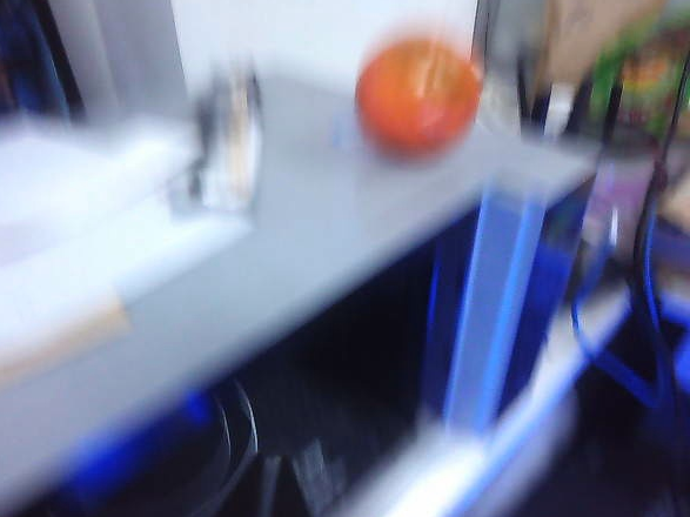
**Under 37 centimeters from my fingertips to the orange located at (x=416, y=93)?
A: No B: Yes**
B

